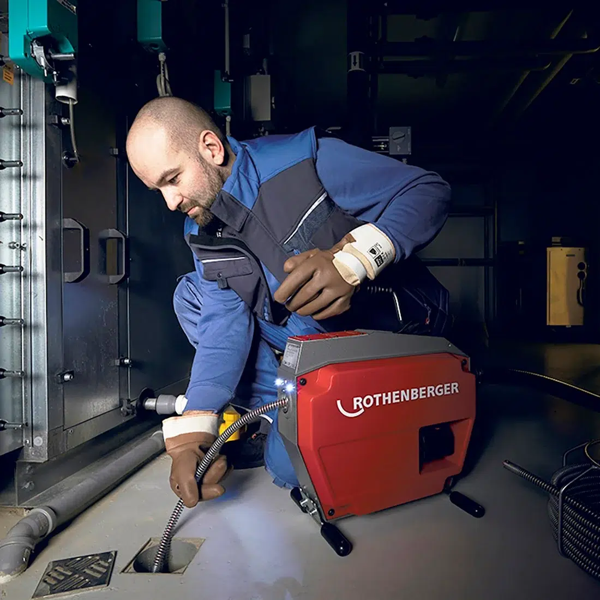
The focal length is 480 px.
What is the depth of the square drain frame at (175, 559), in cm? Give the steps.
Endpoints: (122, 572), (204, 540)
True size ≈ 19.5 cm
Apparent size = √((204 − 122)² + (572 − 540)²) = 88 px
Distance from the camera = focal length × true size / apparent size = 480 × 19.5 / 88 = 106.4 cm
